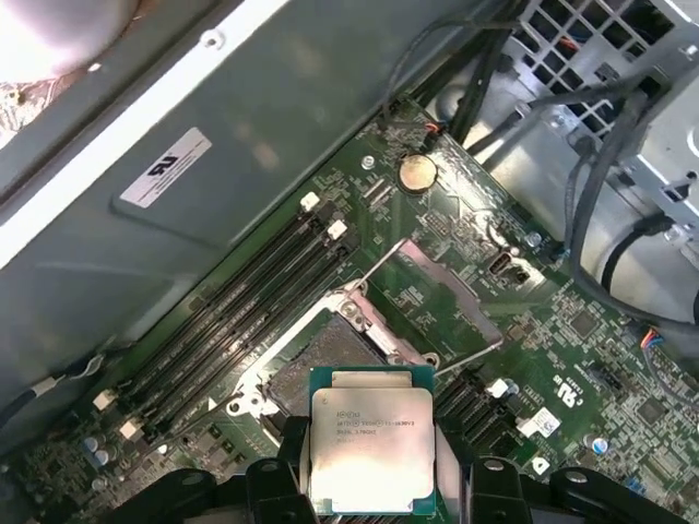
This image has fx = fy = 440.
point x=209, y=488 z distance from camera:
0.104 meters.
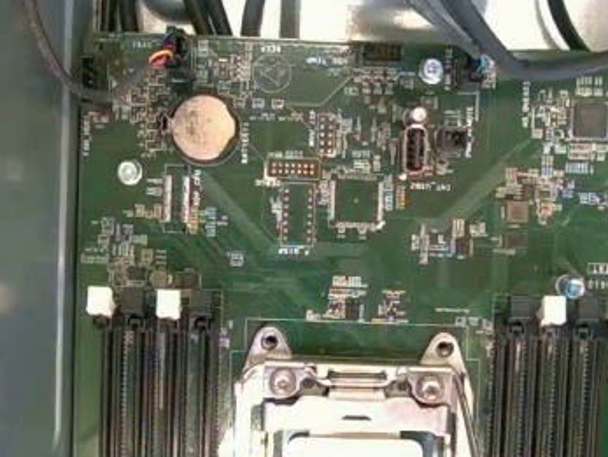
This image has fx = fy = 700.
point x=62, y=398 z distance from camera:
0.216 meters.
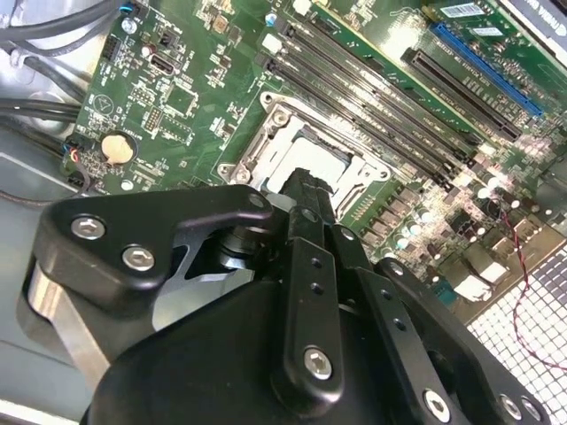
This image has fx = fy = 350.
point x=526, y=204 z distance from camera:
0.249 meters.
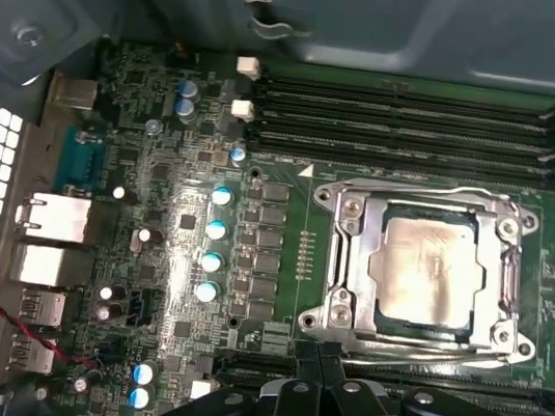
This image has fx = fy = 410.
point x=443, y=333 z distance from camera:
0.172 meters.
